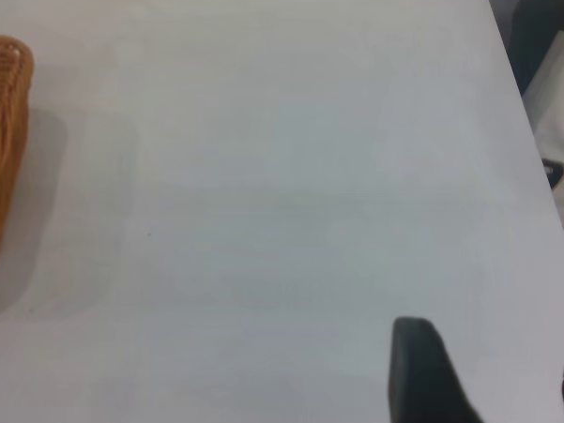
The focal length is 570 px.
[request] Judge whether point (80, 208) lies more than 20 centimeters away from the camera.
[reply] Yes
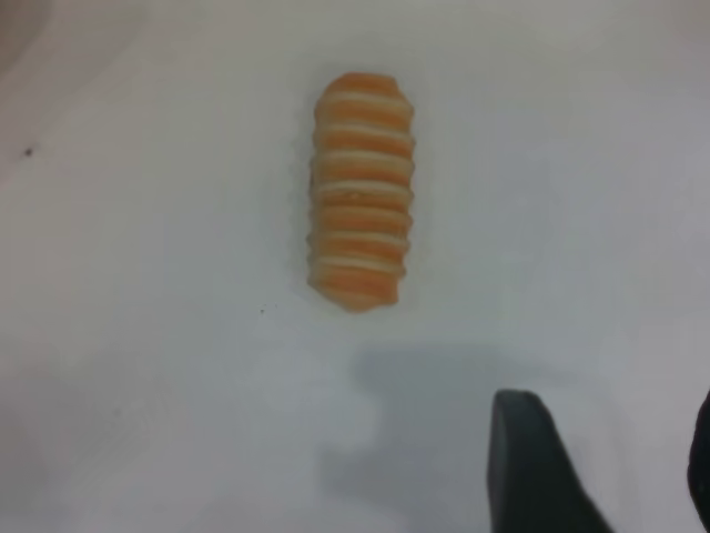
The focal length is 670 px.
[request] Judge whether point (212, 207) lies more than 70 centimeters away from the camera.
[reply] No
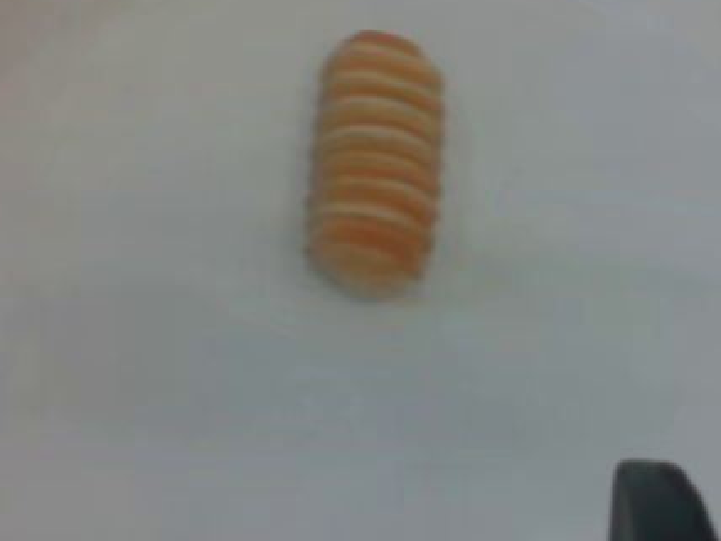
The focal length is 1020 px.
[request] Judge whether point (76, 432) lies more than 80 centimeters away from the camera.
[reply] No
